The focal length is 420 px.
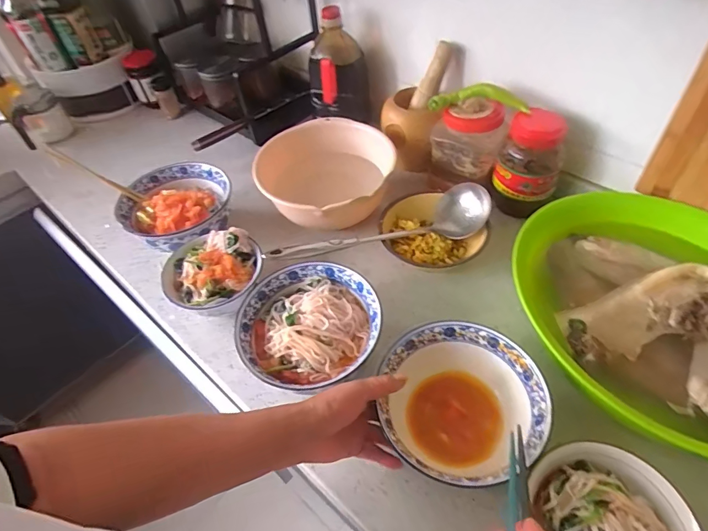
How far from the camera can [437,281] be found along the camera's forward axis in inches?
25.33

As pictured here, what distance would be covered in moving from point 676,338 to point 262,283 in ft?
1.63

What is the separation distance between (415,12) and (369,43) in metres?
0.38

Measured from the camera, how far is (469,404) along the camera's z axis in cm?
48.4

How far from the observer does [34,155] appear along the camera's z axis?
890mm

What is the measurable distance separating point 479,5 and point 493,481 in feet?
3.85

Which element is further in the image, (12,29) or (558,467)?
(12,29)

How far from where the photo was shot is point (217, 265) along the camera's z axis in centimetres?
57.4

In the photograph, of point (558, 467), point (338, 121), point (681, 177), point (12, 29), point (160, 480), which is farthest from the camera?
point (12, 29)

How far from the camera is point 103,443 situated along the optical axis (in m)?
0.32

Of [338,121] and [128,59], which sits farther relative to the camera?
[128,59]

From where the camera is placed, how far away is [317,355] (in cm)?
48.7

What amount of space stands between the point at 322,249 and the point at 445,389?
23.6 cm

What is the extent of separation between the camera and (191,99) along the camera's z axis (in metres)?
0.96

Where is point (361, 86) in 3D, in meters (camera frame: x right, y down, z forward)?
(0.014, -0.336, 0.794)

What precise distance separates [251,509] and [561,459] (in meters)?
0.90

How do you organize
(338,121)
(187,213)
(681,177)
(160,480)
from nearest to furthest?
(160,480)
(681,177)
(187,213)
(338,121)

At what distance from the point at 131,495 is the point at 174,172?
1.749 ft

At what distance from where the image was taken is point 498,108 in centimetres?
63.2

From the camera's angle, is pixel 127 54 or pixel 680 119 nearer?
pixel 680 119

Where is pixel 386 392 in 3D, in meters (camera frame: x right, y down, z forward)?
(0.034, 0.129, 0.432)

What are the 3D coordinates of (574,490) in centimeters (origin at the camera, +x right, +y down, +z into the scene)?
(20.2, 20.6, 38.3)

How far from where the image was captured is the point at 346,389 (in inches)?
16.78
